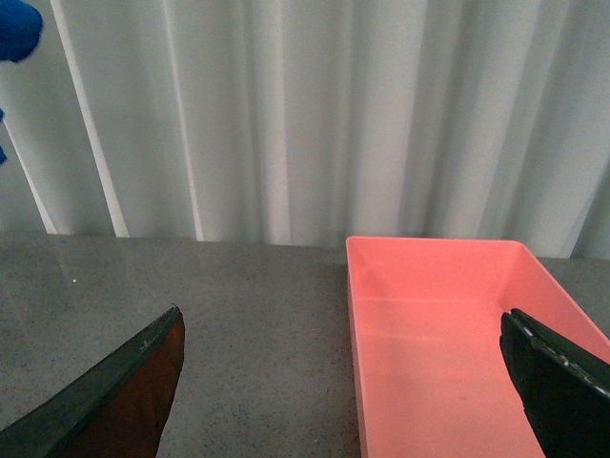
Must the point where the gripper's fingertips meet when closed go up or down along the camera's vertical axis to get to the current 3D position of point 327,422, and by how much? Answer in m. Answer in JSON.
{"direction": "down", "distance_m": 0.173}

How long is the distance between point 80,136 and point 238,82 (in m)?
0.295

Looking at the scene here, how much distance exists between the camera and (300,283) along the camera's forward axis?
0.599 metres

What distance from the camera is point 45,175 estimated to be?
2.230 feet

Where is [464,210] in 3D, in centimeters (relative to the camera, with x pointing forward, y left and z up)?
(63.7, -26.8, 3.9)

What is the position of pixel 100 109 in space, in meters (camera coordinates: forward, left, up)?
(0.602, 0.327, 0.199)

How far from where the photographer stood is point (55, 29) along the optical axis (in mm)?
550

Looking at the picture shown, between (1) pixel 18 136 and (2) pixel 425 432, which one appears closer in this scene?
(2) pixel 425 432

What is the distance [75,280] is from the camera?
0.608 m

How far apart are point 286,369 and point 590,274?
0.531 metres

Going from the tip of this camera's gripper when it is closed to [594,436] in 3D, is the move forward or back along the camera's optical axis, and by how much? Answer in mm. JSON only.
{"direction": "back", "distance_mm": 30}

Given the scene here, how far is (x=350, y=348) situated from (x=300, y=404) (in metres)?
0.101

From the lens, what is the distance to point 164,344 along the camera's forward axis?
3.44 inches

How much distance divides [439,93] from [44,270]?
2.300ft

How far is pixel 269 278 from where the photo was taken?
0.612 m

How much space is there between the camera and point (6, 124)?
0.623 metres

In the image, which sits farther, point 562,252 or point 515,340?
point 562,252

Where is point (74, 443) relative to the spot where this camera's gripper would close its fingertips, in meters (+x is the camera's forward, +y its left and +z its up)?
(-0.039, 0.046, -0.012)

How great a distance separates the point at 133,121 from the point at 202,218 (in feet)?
0.646

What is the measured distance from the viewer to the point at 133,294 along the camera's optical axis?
0.576 meters

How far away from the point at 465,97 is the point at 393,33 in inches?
5.81

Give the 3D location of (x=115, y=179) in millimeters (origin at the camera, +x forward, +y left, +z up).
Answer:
(668, 336, 95)

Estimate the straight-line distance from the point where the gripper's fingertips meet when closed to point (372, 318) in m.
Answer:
0.443

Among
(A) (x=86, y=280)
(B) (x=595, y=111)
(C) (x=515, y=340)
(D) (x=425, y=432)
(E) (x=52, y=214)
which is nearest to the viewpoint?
(C) (x=515, y=340)

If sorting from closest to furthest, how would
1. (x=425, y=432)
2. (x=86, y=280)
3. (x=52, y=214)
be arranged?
(x=425, y=432) → (x=86, y=280) → (x=52, y=214)

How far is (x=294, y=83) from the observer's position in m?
0.566

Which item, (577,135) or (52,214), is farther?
(52,214)
